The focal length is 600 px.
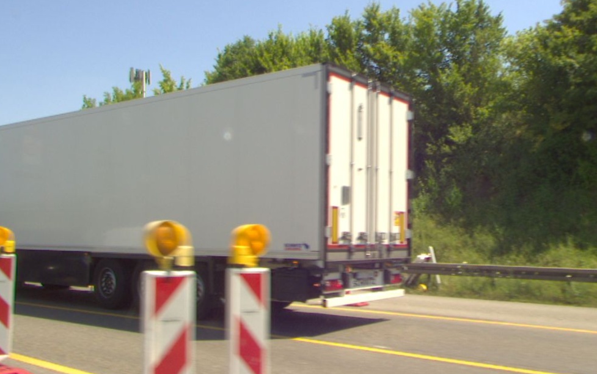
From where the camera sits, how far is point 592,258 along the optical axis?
1628 centimetres

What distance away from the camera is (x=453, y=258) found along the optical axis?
62.8ft

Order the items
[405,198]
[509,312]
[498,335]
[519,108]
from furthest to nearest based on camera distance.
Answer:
[519,108] > [509,312] > [405,198] > [498,335]

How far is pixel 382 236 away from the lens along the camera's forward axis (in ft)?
30.4

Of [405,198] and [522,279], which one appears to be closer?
[405,198]

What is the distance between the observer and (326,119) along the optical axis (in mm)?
9108

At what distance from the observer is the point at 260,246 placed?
9.85 meters

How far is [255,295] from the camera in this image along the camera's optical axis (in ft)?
13.1

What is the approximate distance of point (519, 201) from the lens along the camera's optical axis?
21.3 m

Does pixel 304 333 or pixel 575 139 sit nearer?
pixel 304 333

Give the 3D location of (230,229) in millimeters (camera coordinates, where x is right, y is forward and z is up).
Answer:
(-1133, 10313, -705)

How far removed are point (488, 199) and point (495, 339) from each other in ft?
48.0

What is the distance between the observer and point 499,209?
69.5ft

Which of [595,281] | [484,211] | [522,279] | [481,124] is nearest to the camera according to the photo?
[595,281]

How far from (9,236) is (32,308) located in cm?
326

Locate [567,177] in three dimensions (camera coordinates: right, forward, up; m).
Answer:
(9.56, 20.46, 0.33)

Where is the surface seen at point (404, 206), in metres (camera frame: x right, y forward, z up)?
(1.78, 9.82, -0.31)

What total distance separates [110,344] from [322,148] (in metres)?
4.01

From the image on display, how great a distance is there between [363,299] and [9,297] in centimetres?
474

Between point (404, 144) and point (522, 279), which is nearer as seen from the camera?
point (404, 144)

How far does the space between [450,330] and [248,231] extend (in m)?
3.66

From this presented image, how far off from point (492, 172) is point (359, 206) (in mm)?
16402

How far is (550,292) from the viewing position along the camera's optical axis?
13863 millimetres
